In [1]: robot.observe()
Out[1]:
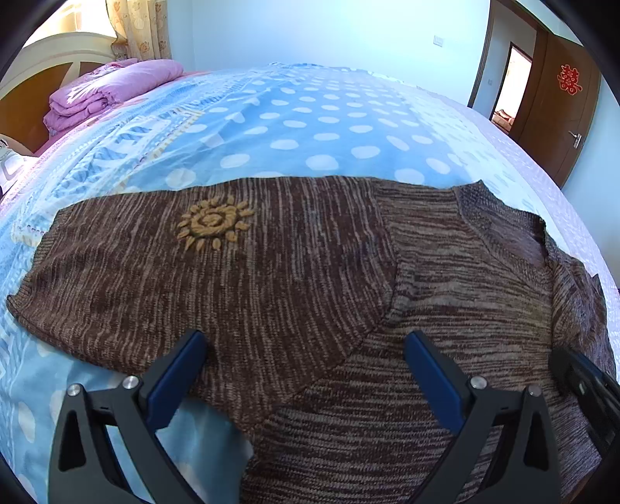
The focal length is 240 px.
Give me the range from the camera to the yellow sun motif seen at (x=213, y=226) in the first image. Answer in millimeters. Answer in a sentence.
The yellow sun motif seen at (x=213, y=226) in the first image lies at roughly 154 mm from the camera.
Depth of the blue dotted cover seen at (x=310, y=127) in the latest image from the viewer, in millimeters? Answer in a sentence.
Relative to the camera, the blue dotted cover seen at (x=310, y=127) in the latest image sits at a depth of 273 mm.
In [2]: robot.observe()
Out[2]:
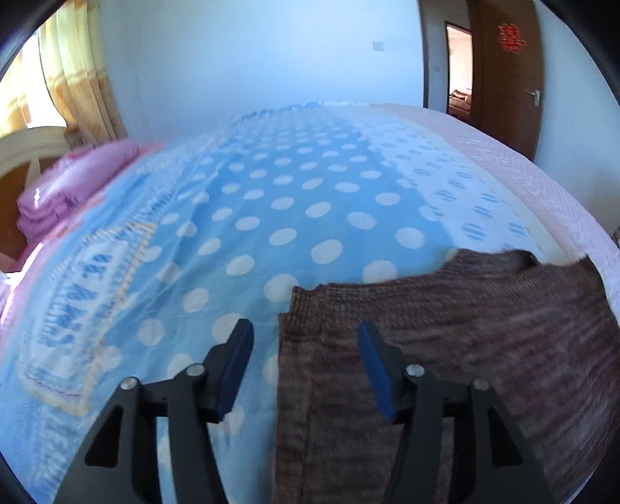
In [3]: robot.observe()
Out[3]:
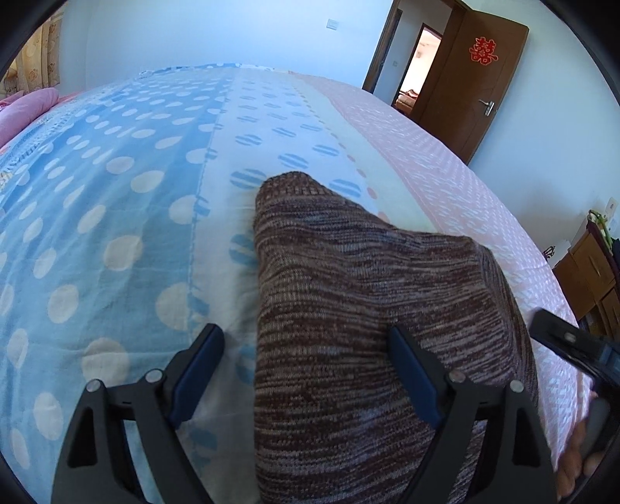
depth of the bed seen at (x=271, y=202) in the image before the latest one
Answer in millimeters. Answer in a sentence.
The distance between the camera and the bed seen at (x=271, y=202) in the image before the latest one comes out to 317 mm.
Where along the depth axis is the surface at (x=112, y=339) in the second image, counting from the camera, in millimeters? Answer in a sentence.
The z-distance from the camera to the surface at (x=112, y=339) in the second image is 182 mm.
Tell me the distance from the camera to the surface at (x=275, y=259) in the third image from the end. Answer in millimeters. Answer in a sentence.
Along the camera's viewing axis, the surface at (x=275, y=259) in the third image from the end is 139 mm out.
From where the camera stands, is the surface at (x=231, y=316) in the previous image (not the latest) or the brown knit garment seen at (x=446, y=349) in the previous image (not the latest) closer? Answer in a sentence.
Looking at the surface at (x=231, y=316) in the previous image (not the latest) and the brown knit garment seen at (x=446, y=349) in the previous image (not the latest), the camera sits closer to the brown knit garment seen at (x=446, y=349) in the previous image (not the latest).
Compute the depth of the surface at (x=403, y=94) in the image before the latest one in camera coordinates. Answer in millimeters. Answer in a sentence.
Relative to the camera, the surface at (x=403, y=94) in the image before the latest one sits at a depth of 1579 mm.
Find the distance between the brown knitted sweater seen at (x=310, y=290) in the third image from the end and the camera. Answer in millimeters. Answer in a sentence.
The distance from the camera to the brown knitted sweater seen at (x=310, y=290) in the third image from the end is 127 mm.
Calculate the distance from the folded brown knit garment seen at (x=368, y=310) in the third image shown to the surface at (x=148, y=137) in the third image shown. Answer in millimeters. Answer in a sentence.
Taking depth into account, the folded brown knit garment seen at (x=368, y=310) in the third image shown and the surface at (x=148, y=137) in the third image shown are 294 mm apart.
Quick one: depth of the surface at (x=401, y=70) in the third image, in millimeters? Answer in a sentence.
The distance between the lens and the surface at (x=401, y=70) in the third image is 2684 mm.
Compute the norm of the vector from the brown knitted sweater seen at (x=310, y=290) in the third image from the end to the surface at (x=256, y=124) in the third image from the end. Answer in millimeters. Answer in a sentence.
The estimated distance from the surface at (x=256, y=124) in the third image from the end to the brown knitted sweater seen at (x=310, y=290) in the third image from the end is 258 mm.
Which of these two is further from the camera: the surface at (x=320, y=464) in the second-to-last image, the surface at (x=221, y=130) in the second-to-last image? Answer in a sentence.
Of the two, the surface at (x=320, y=464) in the second-to-last image and the surface at (x=221, y=130) in the second-to-last image, the farther is the surface at (x=221, y=130) in the second-to-last image.
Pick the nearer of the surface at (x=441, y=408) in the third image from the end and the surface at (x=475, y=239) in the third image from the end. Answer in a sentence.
Of the surface at (x=475, y=239) in the third image from the end and the surface at (x=441, y=408) in the third image from the end, the one nearer the lens is the surface at (x=441, y=408) in the third image from the end.
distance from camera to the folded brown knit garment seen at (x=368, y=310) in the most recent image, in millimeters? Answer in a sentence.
In camera coordinates, the folded brown knit garment seen at (x=368, y=310) in the most recent image has a depth of 108 mm.
